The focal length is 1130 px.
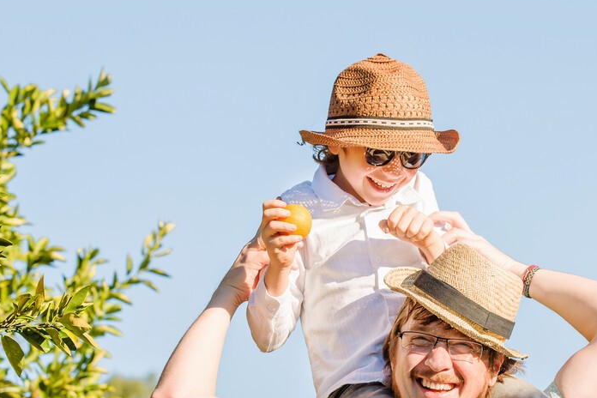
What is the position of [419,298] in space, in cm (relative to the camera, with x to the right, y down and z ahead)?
(40, 33, 370)

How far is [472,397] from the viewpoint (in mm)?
3745

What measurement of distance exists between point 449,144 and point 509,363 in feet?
2.96

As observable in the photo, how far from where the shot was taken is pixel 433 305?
3674 mm

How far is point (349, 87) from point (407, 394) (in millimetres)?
1231

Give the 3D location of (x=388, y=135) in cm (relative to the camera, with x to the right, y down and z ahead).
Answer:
(32, -23, 399)

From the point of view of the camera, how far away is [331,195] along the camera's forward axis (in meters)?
4.11

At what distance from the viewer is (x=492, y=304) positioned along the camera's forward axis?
3770 mm

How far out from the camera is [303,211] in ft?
12.5

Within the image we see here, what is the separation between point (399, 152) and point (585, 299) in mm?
881

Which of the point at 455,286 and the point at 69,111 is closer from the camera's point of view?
the point at 455,286

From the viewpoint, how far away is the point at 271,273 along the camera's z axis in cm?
380

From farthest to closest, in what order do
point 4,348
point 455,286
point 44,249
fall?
point 44,249 > point 455,286 > point 4,348

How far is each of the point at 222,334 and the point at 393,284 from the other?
2.05 feet

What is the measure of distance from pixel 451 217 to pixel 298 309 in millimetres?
659

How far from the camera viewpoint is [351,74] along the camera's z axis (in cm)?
437

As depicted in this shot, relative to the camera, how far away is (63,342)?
327cm

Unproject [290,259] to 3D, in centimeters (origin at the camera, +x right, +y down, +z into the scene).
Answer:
(-3, 20, 377)

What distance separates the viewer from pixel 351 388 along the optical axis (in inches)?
151

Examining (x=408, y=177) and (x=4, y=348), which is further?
(x=408, y=177)

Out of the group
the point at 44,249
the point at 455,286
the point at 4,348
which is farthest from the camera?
the point at 44,249

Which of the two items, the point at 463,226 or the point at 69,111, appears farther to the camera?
the point at 69,111

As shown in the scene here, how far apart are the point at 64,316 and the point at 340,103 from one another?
146 centimetres
